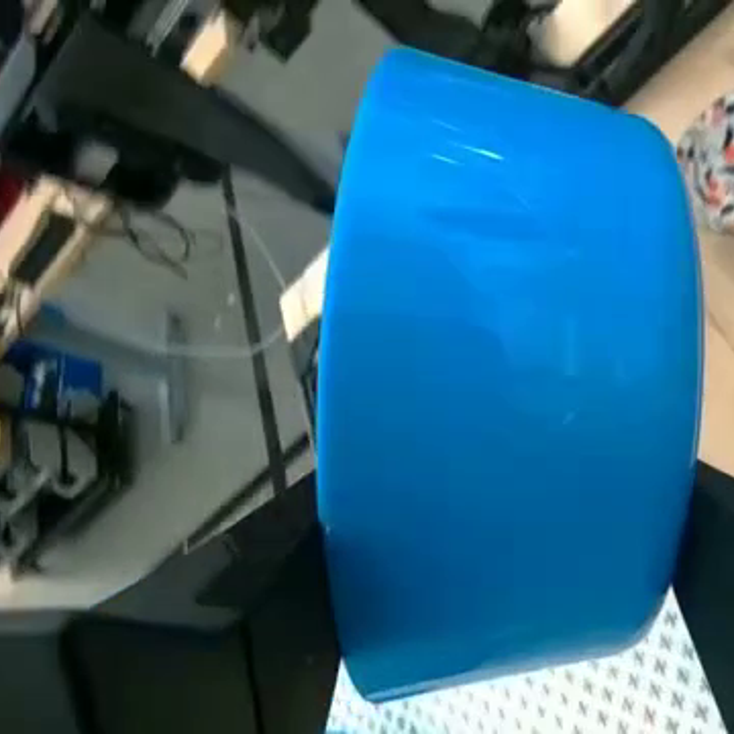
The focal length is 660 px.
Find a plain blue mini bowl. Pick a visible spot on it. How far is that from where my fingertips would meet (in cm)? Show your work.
Where the fingertips would meet: pixel (515, 489), depth ≈ 11.0 cm
Plain blue mini bowl: pixel (510, 384), depth ≈ 7.5 cm
Ahead = object depth − fingertip depth = 7.5 − 11.0 = -3.5 cm
Right of the fingertips ≈ -0.4 cm
Down from the fingertips ≈ -1.8 cm
Distance = √(ahead² + right² + down²) = √((-3.5)² + (-0.4)² + (-1.8)²) = 4.0 cm
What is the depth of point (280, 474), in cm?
243.4
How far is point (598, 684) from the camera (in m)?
0.328
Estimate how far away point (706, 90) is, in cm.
56.4
